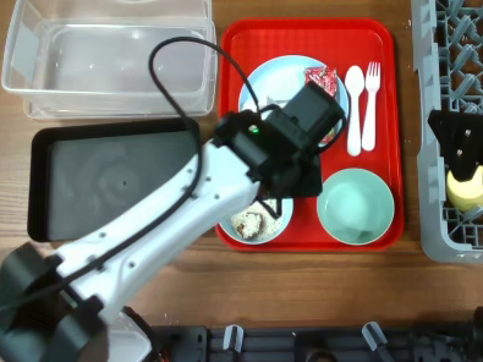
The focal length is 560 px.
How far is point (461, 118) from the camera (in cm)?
52.0
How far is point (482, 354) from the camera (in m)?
0.710
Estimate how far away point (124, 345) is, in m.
0.592
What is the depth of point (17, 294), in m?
0.404
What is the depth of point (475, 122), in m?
0.499
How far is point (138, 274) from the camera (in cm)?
43.5
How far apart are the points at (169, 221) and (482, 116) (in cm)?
28.7
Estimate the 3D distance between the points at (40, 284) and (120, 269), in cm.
8.5
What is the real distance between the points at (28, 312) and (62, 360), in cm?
7.2
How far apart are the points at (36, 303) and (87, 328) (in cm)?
8.8
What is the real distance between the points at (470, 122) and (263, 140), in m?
0.190
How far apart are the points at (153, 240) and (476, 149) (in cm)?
28.9
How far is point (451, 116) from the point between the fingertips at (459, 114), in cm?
6.3
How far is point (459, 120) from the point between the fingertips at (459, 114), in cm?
7.4
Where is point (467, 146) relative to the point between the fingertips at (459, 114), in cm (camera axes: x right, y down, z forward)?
-1.5, 3.3, -7.6
